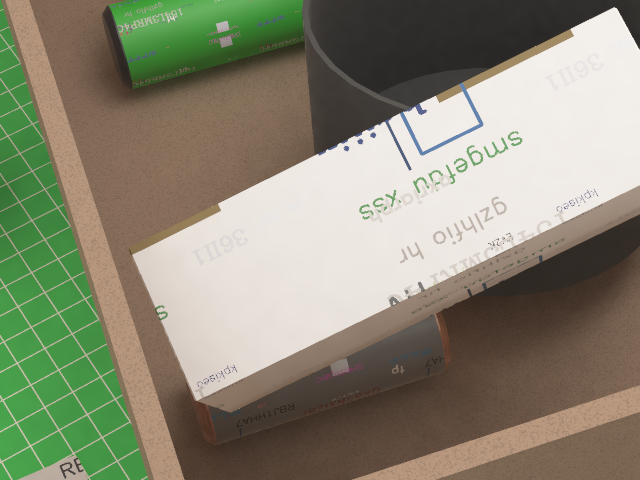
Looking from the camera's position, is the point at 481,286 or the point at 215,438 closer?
the point at 481,286

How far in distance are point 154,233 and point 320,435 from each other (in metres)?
0.167

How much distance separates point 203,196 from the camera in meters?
0.913

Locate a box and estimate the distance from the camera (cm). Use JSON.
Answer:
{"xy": [402, 218], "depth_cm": 64.6}

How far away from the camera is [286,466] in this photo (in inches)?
31.58

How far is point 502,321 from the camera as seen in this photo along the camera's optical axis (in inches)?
33.45

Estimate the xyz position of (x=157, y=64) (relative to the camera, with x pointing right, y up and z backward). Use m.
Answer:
(-0.098, 0.106, -0.937)

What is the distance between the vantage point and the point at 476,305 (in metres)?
0.857

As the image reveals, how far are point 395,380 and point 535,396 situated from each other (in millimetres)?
79

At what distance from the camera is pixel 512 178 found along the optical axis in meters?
0.642

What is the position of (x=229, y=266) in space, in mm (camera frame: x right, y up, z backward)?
(-38, -11, -654)

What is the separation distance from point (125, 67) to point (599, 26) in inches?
14.54

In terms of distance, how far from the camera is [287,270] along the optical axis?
650 mm

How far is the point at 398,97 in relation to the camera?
3.004 feet

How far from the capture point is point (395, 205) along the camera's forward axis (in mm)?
647

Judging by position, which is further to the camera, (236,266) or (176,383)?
(176,383)

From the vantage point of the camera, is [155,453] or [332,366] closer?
[155,453]

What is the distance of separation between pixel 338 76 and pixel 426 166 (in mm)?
119
